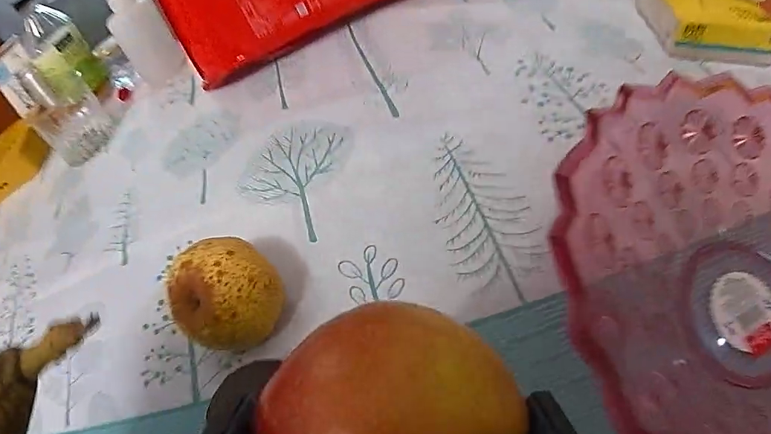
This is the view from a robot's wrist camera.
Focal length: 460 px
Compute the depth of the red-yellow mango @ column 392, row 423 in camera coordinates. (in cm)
8 cm.
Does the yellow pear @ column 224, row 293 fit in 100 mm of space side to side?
Yes.
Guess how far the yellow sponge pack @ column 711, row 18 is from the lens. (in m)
0.28 m.
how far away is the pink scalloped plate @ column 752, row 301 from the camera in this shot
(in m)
0.21 m.
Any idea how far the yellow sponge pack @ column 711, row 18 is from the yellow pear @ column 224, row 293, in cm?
46 cm.
